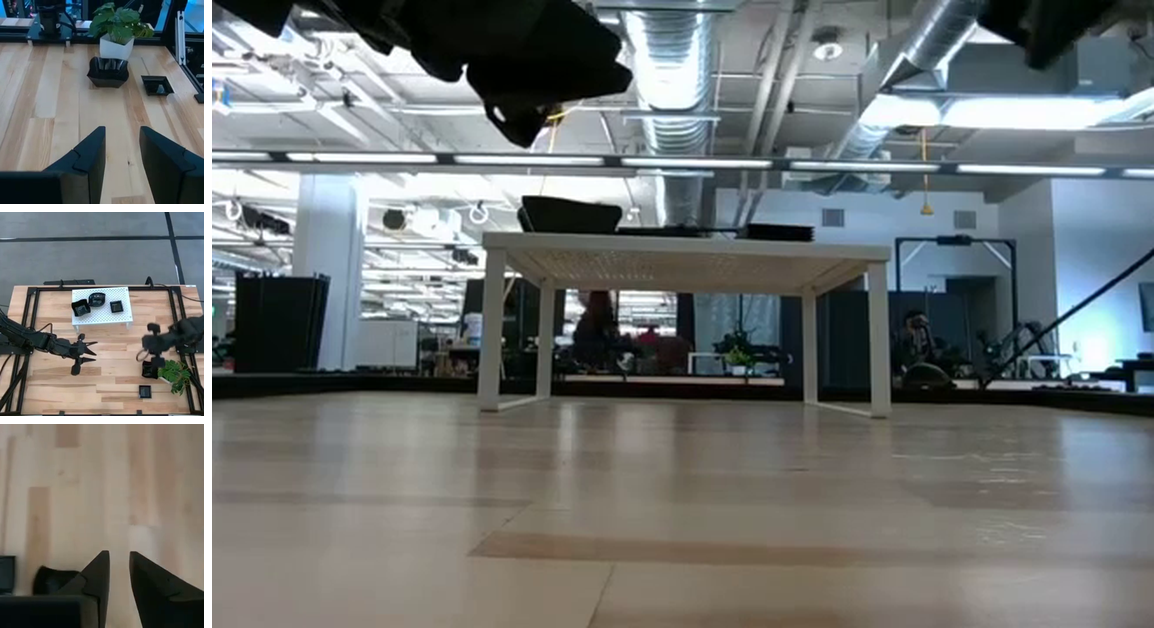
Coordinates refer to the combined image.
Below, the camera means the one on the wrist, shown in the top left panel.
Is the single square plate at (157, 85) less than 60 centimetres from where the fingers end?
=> Yep
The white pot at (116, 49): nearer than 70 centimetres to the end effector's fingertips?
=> Yep
